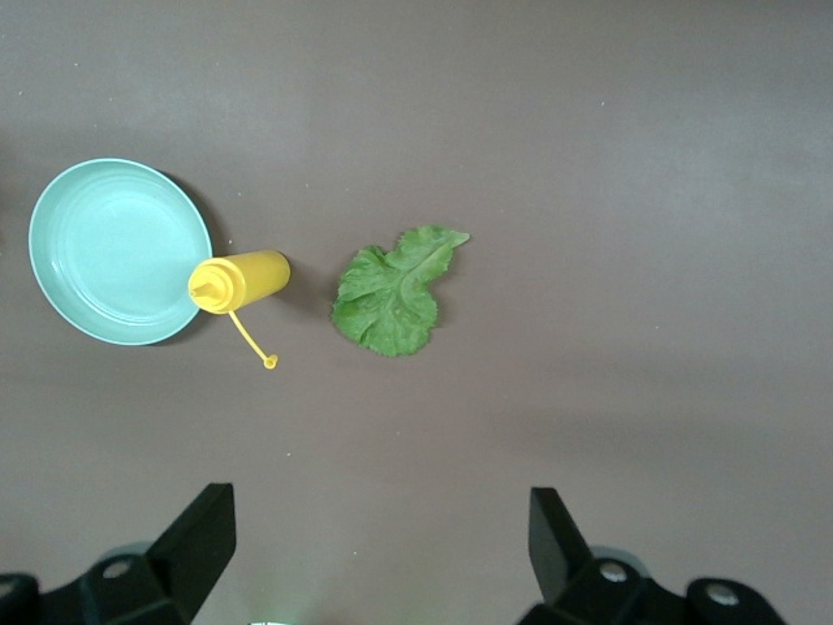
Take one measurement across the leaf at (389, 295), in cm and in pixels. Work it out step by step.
True size ≈ 14.0 cm
Edge pixels: (369, 348), (415, 229)
Size in pixels = √((415 - 369)² + (348 - 229)²) = 128 px
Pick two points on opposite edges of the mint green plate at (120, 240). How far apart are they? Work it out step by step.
True size ≈ 19.8 cm
Edge pixels: (97, 337), (138, 162)
Size in pixels = √((138 - 97)² + (337 - 162)²) = 180 px
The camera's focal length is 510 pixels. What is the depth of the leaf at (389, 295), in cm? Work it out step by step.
Depth = focal length · true size / size in pixels = 510 · 14.0 / 128 = 55.8 cm
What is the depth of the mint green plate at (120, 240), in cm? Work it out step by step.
Depth = focal length · true size / size in pixels = 510 · 19.8 / 180 = 56.1 cm
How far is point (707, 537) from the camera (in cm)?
60.0
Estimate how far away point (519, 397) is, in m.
0.574
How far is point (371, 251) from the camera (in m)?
0.541
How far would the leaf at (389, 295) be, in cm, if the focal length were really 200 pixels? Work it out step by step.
Depth = focal length · true size / size in pixels = 200 · 14.0 / 128 = 21.9 cm
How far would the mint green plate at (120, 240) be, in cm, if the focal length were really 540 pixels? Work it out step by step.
Depth = focal length · true size / size in pixels = 540 · 19.8 / 180 = 59.4 cm
